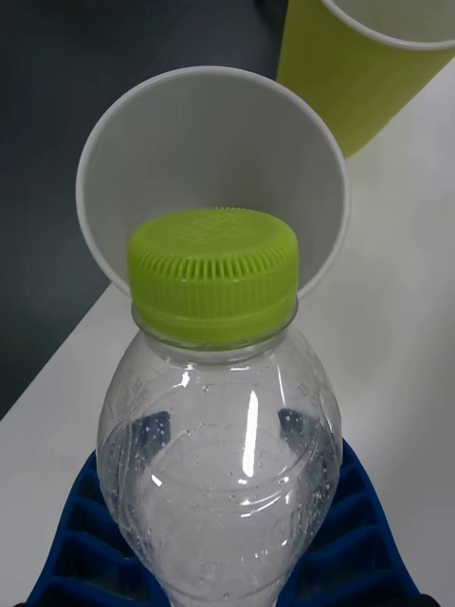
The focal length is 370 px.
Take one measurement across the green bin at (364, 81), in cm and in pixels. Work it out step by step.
Actual size ~ 18.0 cm
Opposite edges: (277, 78), (432, 78)
Apparent size = 432 - 277 = 155 px
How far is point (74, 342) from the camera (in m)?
0.47
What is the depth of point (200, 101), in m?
0.32
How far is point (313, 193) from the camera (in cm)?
33.3
